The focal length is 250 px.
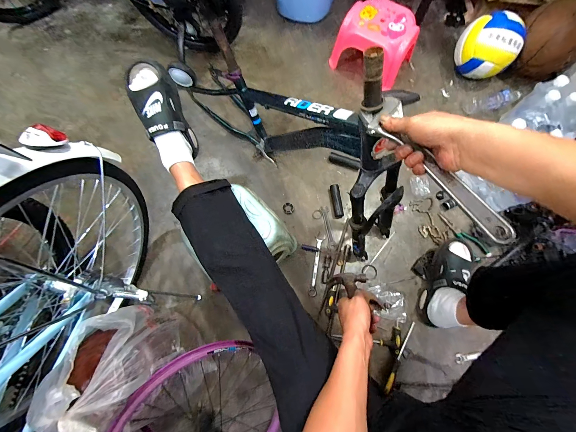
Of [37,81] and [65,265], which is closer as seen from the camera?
[65,265]

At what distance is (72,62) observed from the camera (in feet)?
3.631

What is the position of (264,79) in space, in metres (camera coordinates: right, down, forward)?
(-0.095, -0.557, 1.026)

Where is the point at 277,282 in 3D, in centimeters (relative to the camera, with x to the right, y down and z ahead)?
(-2.3, 14.1, 53.4)

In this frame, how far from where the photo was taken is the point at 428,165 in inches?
14.27

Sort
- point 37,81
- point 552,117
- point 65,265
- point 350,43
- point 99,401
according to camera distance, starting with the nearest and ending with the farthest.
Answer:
point 99,401
point 65,265
point 552,117
point 350,43
point 37,81

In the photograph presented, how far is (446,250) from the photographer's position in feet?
2.495

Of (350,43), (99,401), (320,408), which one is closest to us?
(320,408)

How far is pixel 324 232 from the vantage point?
0.864m

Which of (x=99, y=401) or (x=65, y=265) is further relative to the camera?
(x=65, y=265)

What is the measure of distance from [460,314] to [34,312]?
38.64 inches

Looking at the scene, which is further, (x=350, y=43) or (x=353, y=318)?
(x=350, y=43)

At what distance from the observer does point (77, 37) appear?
113.5 cm

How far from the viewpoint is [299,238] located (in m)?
0.869

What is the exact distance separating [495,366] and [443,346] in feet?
1.291

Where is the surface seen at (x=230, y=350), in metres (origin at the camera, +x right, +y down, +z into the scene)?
(-0.133, 0.311, 0.579)

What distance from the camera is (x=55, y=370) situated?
0.466 metres

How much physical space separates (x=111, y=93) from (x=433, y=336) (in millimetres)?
1481

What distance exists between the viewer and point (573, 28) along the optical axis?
83.4 centimetres

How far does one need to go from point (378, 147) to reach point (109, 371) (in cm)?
64.5

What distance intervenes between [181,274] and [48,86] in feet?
3.361

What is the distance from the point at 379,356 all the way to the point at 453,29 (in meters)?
1.386

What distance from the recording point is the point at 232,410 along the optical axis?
68.2 centimetres
